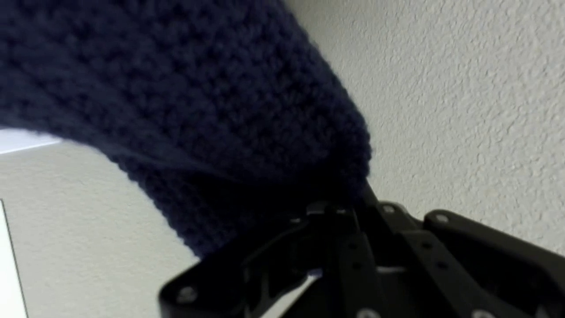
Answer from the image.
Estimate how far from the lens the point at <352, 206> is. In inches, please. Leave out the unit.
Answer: 5.5
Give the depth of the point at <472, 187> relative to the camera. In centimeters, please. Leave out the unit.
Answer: 42.4
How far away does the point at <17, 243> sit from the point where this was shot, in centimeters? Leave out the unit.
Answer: 51.6
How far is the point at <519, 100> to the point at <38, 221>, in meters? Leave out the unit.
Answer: 0.715
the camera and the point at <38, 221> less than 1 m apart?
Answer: Yep
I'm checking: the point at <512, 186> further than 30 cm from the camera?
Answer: Yep
